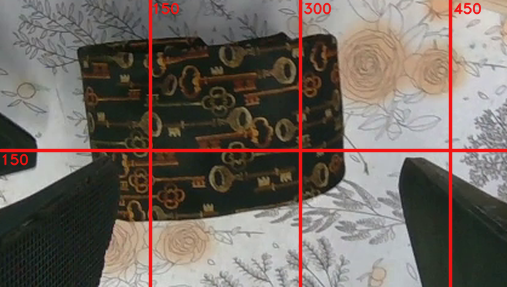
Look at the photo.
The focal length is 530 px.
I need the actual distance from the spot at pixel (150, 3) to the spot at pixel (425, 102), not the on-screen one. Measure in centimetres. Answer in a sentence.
In the real scene, the spot at pixel (150, 3) and the spot at pixel (425, 102) are separated by 16.3 centimetres, point to point.

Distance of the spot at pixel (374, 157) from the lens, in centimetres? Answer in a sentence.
In this image, the depth of the spot at pixel (374, 157) is roughly 30.3 centimetres.

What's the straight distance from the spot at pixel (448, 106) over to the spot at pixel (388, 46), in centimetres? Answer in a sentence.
The Euclidean distance from the spot at pixel (448, 106) to the spot at pixel (388, 46) measures 5.3 centimetres.

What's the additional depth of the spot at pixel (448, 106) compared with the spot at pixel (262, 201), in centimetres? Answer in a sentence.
Compared with the spot at pixel (262, 201), the spot at pixel (448, 106) is farther from the lens by 8.8 centimetres.

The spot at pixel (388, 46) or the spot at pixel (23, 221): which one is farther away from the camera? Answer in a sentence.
Measured from the camera, the farther of the spot at pixel (388, 46) and the spot at pixel (23, 221) is the spot at pixel (388, 46).

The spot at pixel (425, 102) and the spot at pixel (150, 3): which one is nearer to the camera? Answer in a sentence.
Between the spot at pixel (425, 102) and the spot at pixel (150, 3), the one closer to the camera is the spot at pixel (150, 3).

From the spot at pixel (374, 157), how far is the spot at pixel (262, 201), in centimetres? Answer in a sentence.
The spot at pixel (262, 201) lies at a distance from the spot at pixel (374, 157) of about 11.1 centimetres.

